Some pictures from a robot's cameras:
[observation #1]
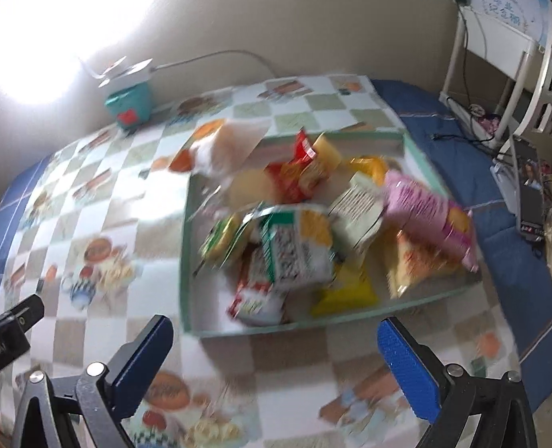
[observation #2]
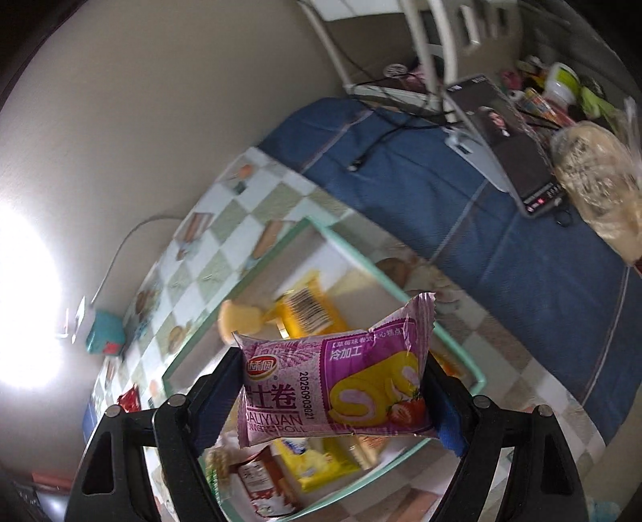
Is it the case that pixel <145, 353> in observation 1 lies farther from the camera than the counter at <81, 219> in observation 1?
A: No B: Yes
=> A
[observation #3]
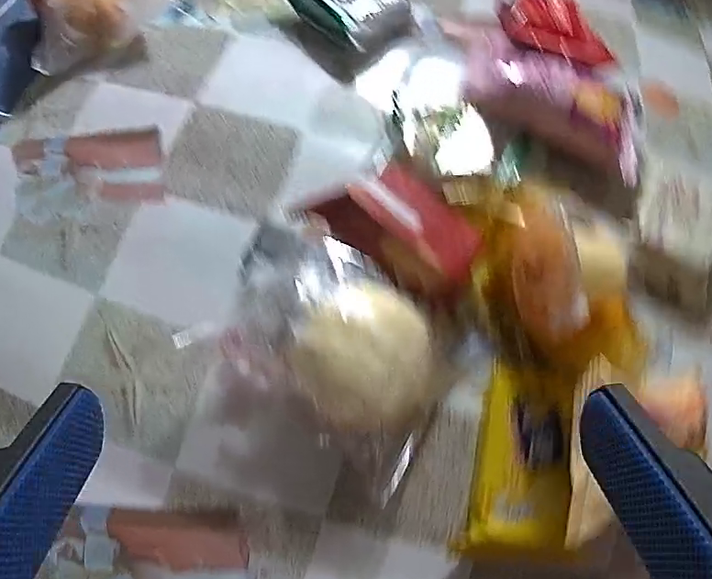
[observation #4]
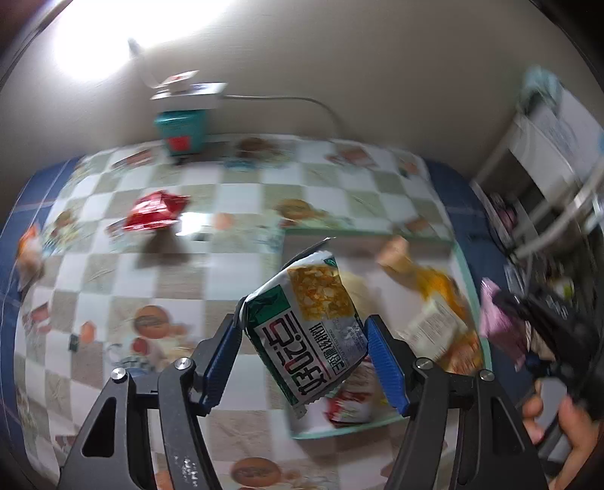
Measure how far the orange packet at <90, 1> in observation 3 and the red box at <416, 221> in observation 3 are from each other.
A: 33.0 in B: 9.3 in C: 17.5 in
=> B
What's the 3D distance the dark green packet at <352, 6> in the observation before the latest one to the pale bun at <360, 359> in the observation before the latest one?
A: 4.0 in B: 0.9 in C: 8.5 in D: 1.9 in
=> C
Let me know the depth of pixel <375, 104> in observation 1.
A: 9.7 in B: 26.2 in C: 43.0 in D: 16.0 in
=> D
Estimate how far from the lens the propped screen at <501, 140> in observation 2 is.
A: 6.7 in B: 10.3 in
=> A
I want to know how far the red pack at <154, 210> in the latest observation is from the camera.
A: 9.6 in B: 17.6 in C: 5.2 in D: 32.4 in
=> A
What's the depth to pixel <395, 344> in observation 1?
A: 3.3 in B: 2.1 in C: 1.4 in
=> A
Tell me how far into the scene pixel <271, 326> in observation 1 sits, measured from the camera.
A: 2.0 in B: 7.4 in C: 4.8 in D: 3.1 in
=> B
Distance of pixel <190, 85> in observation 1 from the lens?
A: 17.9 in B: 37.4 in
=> A
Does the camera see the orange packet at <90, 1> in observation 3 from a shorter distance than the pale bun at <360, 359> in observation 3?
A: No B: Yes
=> A
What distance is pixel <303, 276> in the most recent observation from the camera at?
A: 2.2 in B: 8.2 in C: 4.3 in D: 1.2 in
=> C
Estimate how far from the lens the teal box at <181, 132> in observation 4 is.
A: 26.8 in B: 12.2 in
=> B
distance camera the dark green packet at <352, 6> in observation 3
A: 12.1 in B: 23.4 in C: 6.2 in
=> A
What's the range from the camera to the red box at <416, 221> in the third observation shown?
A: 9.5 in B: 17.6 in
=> A
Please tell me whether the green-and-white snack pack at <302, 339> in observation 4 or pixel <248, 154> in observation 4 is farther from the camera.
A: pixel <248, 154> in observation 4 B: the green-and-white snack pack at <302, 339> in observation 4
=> A
